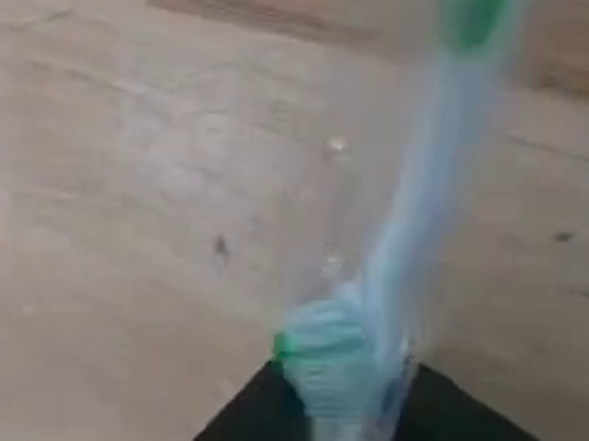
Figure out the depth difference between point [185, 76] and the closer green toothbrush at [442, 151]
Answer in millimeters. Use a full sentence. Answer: The front-to-back separation from the green toothbrush at [442, 151] back to point [185, 76] is 24 mm.
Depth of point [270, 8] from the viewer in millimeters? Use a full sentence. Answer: From where the picture was taken, point [270, 8] is about 119 mm away.
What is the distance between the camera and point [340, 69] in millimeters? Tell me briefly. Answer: Along the camera's viewing axis, point [340, 69] is 112 mm out.
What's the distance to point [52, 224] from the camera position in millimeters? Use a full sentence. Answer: The distance from the camera to point [52, 224] comes out to 145 mm.
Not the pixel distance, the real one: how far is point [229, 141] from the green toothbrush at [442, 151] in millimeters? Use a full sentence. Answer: The distance separating point [229, 141] and the green toothbrush at [442, 151] is roughly 35 mm.
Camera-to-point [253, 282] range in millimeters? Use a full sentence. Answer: Relative to the camera, point [253, 282] sits at a depth of 121 mm.
